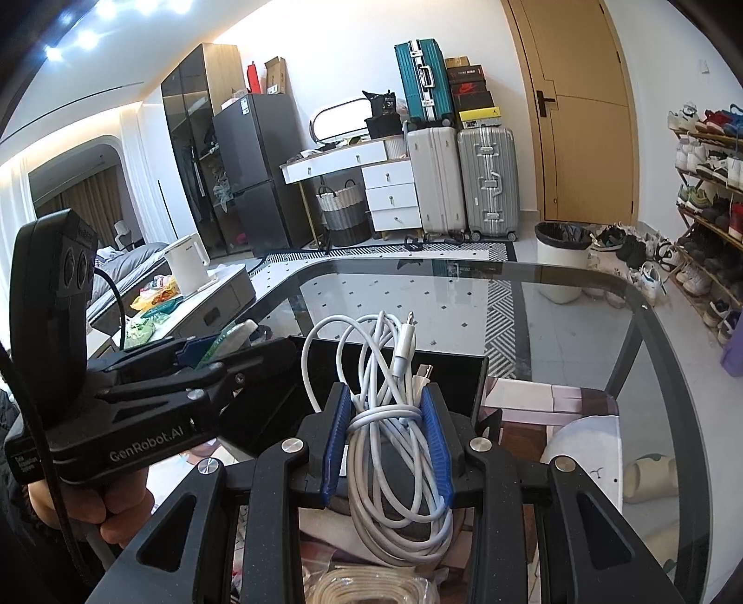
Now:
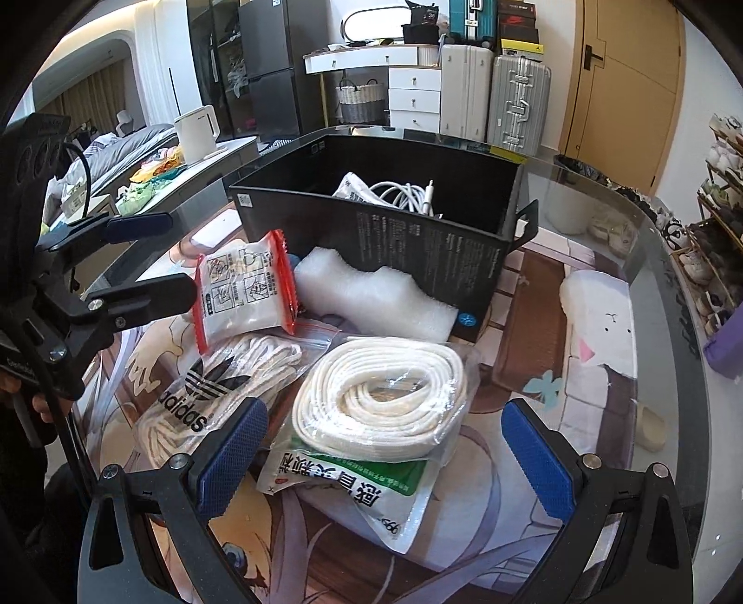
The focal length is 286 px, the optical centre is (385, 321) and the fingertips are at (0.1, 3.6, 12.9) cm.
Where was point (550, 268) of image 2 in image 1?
[530, 440]
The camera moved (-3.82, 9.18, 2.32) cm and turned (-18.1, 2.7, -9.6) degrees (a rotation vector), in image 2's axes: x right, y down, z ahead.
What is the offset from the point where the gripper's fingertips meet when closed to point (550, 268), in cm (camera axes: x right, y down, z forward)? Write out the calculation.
Same point in image 1: (530, 440)
Lens distortion: too large to triangulate
Estimated depth ≈ 20.6 cm
Right of the camera ≈ 13.7 cm
Down from the camera ≈ -4.4 cm
From the fingertips = (right, down, depth) - fingertips = (13.7, -4.4, 20.6) - (0.1, 3.6, 12.9) = (13.6, -8.0, 7.7) cm
Between the fingers? no
